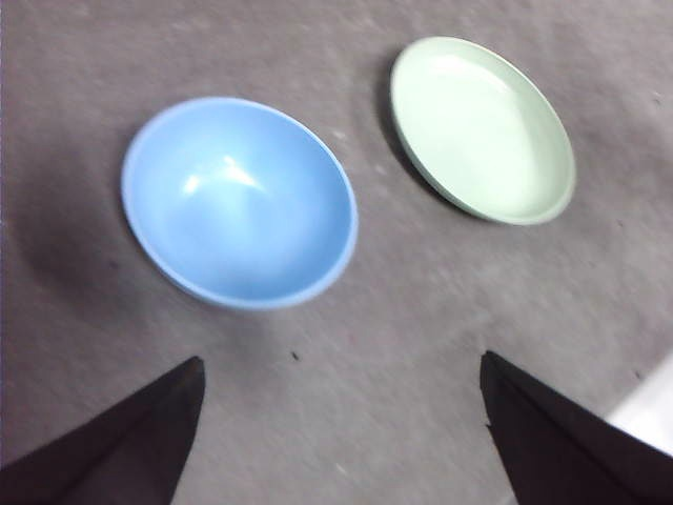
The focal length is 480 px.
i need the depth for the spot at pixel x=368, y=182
15.6 in.
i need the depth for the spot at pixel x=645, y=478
2.7 in.
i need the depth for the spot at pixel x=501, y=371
4.3 in.
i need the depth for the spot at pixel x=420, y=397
13.3 in.
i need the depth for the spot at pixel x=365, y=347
13.2 in.
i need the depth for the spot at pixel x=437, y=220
16.1 in.
